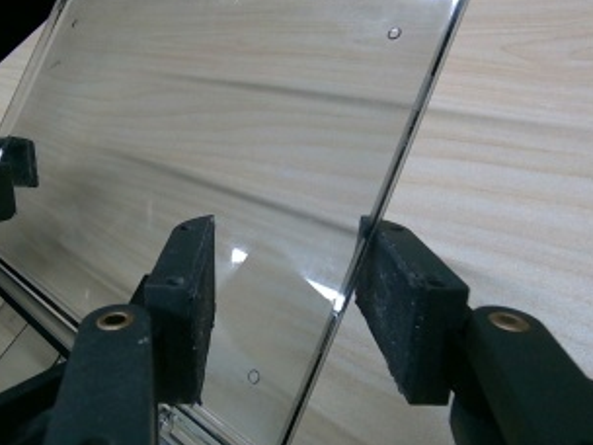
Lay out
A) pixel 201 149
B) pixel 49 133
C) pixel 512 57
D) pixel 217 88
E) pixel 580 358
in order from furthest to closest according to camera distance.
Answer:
1. pixel 49 133
2. pixel 217 88
3. pixel 201 149
4. pixel 512 57
5. pixel 580 358

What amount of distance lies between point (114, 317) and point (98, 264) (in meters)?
0.15

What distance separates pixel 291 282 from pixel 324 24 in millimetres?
169

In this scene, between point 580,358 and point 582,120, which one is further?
point 582,120

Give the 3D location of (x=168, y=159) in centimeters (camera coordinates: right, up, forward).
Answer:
(-7.1, 3.5, 22.9)

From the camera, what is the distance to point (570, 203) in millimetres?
151

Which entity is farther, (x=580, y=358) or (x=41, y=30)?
(x=41, y=30)

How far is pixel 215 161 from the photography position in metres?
0.22

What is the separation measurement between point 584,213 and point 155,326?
5.57 inches

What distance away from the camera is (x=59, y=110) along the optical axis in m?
0.30

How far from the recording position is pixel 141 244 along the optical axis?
0.20 m

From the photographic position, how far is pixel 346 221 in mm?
172

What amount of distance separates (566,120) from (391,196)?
69 millimetres

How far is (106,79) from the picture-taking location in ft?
1.01

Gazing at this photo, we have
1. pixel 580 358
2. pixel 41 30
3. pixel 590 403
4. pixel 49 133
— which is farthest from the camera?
pixel 41 30

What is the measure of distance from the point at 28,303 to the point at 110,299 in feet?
0.17

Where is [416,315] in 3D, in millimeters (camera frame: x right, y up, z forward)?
(20, -16, 74)

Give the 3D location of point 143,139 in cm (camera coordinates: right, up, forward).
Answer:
(-9.2, 5.0, 24.7)

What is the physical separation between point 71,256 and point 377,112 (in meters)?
0.17

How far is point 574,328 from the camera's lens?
129 millimetres

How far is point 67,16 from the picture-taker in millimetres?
412

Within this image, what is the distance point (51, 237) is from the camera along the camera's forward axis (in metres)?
0.22

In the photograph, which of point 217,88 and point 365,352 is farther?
point 217,88
